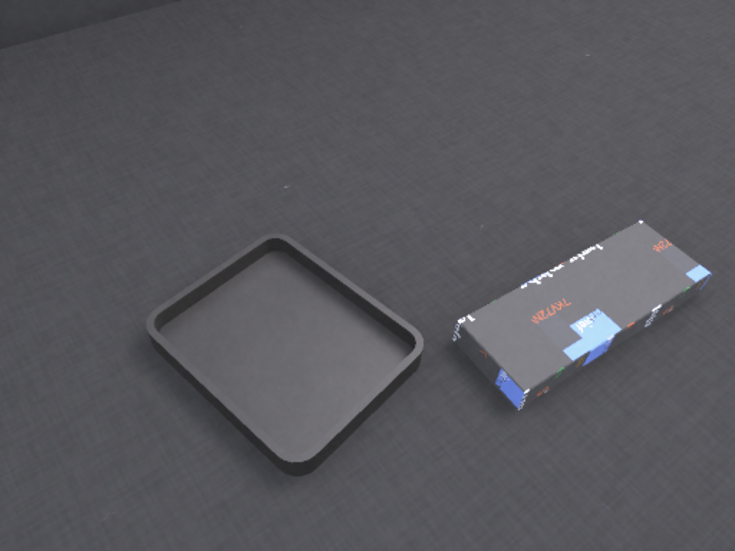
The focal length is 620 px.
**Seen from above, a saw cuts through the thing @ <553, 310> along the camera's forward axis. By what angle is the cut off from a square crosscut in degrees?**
34°

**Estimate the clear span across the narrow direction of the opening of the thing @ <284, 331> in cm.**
11 cm

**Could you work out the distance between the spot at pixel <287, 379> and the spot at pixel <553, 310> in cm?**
17 cm

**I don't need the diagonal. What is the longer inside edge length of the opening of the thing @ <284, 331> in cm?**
13 cm

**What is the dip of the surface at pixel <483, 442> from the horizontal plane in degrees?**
0°

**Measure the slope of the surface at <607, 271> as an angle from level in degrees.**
0°

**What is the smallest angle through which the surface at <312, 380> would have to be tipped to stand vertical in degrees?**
90°

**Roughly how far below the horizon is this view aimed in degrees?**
49°

